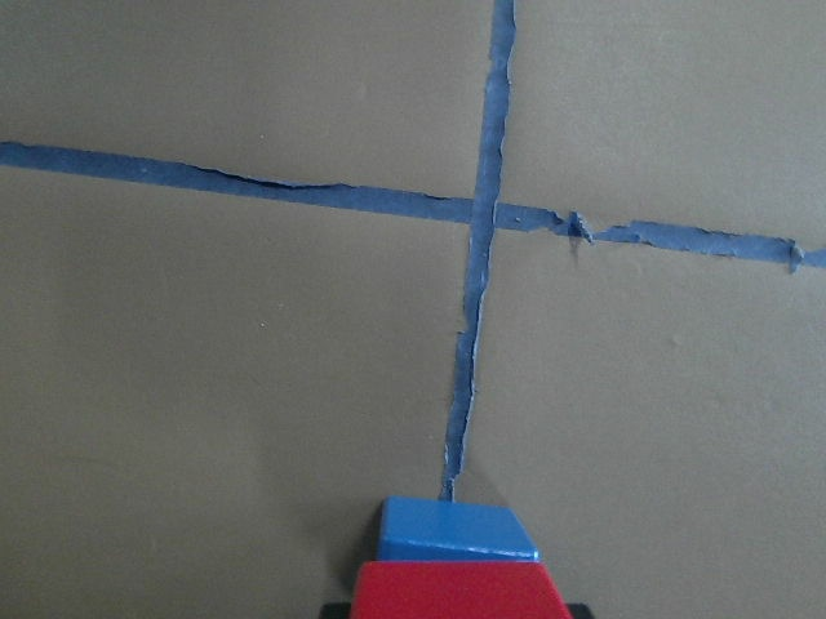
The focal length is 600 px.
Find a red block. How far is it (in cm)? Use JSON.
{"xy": [394, 589], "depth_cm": 14.9}
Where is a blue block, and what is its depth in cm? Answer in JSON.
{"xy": [422, 529], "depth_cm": 19.6}
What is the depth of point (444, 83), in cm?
24.2
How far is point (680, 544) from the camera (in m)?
0.235
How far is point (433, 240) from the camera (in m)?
0.238
